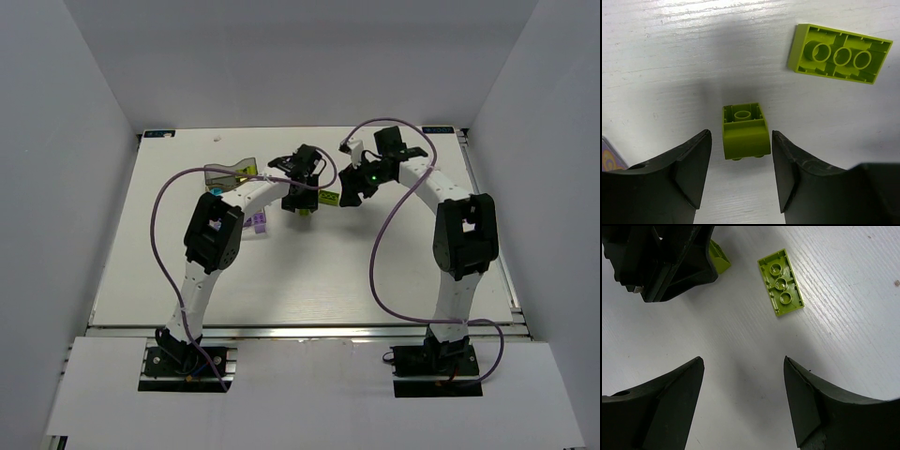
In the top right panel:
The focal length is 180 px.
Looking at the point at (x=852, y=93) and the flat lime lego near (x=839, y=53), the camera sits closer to the flat lime lego near (x=839, y=53).
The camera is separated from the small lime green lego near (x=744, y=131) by 12.7 cm.
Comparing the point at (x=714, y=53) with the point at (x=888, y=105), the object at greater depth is the point at (x=888, y=105).
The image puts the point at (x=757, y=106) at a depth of 15.1 cm.
